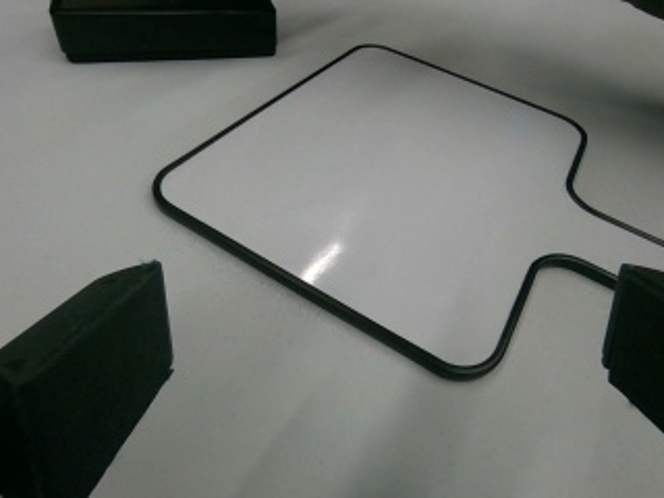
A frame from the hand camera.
Where along the depth axis is pixel (40, 119), counting from the camera? Answer in cm.
Answer:
23.1 cm
Report the depth value at pixel (30, 162). Answer in cm.
Answer:
20.9 cm
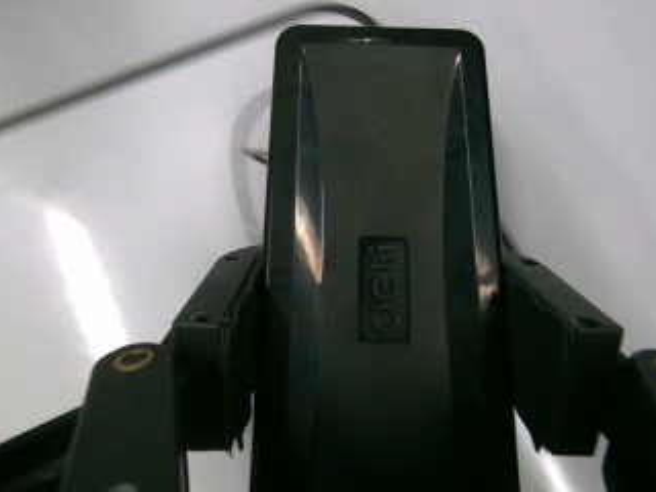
Where along the depth axis is pixel (230, 83), counting from the camera? Answer in cm.
Answer:
13.6 cm
Report the depth value at pixel (411, 193). Answer in cm.
Answer:
8.3 cm
